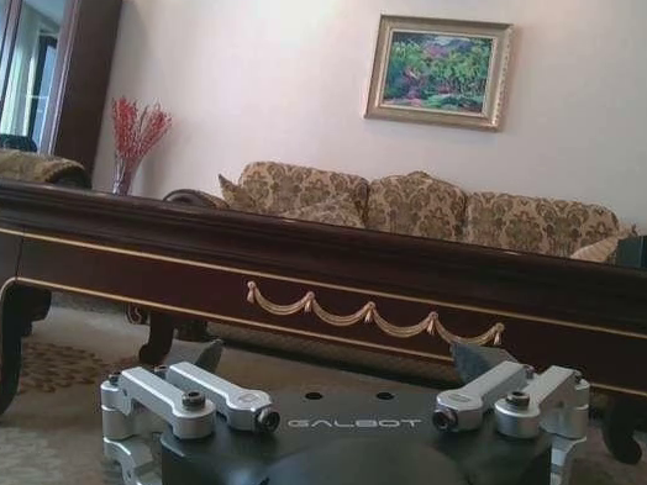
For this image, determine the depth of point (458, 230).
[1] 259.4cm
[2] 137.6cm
[1]

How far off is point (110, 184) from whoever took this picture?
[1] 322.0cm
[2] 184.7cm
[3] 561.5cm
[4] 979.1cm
[1]

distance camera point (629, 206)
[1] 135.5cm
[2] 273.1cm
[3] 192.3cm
[2]

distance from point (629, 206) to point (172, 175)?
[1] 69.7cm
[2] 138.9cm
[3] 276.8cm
[3]

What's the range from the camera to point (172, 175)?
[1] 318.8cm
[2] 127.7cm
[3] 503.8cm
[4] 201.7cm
[1]

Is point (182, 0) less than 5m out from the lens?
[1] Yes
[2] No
[1]

